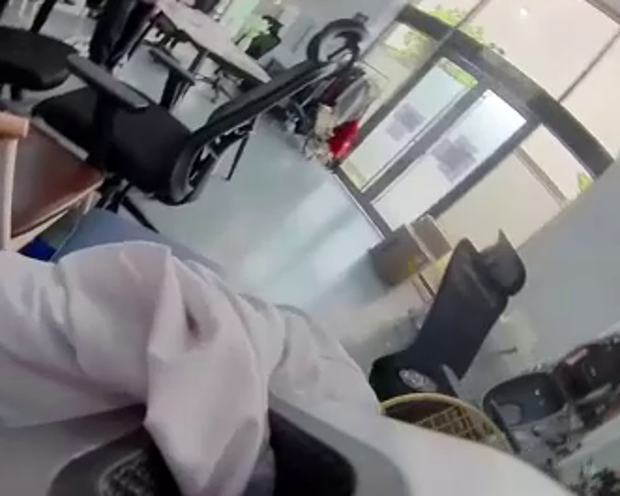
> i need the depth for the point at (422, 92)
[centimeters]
384.9
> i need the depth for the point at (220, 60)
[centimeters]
132.4
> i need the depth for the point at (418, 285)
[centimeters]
381.2
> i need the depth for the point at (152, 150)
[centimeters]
76.4
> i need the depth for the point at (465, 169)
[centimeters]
359.1
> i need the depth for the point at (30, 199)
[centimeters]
42.6
